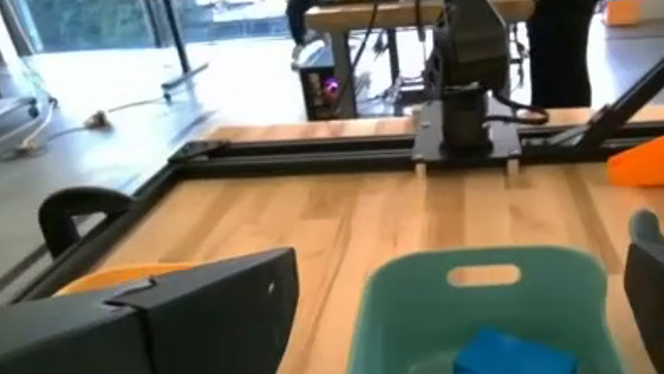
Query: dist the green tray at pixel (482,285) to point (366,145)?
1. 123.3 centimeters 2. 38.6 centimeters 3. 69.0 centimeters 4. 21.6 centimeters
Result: 2.
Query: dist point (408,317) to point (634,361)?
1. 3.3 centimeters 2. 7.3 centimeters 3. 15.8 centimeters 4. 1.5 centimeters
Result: 3.
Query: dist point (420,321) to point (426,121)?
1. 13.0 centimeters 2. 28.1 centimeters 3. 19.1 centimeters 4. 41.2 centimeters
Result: 4.
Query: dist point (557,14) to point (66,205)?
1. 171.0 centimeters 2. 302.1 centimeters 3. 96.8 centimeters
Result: 1.
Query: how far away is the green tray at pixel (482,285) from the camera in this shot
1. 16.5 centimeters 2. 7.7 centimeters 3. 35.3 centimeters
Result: 3.
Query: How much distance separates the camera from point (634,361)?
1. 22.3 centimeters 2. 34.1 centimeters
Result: 2.
